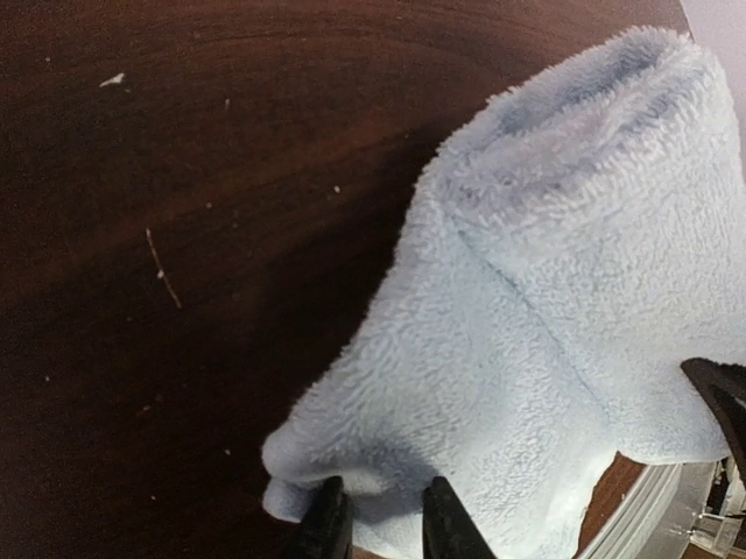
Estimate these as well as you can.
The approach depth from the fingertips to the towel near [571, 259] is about 18 millimeters.
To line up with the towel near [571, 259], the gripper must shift right.
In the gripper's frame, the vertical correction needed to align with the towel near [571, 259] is 58 millimeters up.
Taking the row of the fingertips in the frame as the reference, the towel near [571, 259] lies above it.
